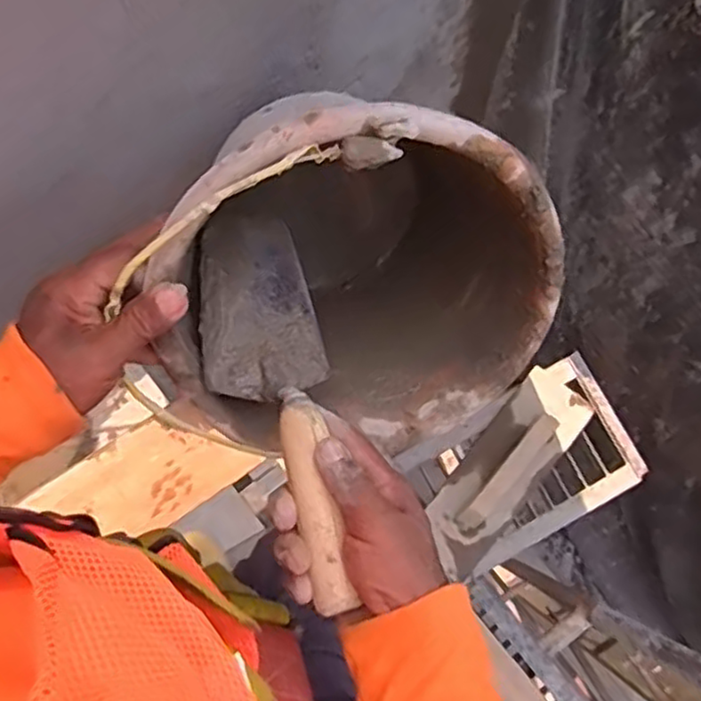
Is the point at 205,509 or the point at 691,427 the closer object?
the point at 205,509

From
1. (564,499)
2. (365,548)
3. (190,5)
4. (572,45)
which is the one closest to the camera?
(365,548)

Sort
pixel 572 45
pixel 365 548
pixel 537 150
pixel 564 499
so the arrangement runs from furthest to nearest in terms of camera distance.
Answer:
pixel 537 150, pixel 564 499, pixel 572 45, pixel 365 548

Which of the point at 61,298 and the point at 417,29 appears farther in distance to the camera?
the point at 417,29

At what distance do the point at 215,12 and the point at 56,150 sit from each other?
5.94 inches

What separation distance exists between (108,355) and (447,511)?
947 millimetres

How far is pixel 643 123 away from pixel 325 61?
0.749 m

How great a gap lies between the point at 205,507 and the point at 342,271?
77.9cm

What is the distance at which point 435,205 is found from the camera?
25.01 inches

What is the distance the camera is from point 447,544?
1.229 meters

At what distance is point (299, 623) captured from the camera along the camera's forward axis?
1.704 ft

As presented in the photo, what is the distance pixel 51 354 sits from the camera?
1.264ft

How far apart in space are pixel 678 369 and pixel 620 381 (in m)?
0.373

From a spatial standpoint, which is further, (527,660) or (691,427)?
(691,427)

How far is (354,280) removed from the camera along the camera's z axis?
2.176 feet

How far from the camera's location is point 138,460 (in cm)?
129.9

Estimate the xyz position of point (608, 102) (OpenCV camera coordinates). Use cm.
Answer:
(45.6, -43.9, 122.9)

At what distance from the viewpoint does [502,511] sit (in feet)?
4.056

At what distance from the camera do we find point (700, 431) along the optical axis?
1.688 meters

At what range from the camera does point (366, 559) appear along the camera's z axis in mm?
379

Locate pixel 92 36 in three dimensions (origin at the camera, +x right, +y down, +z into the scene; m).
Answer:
(-0.159, -0.195, 0.430)

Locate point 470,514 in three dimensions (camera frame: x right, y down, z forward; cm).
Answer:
(20.8, 28.6, 121.0)

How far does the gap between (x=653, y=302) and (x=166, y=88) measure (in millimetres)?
1219
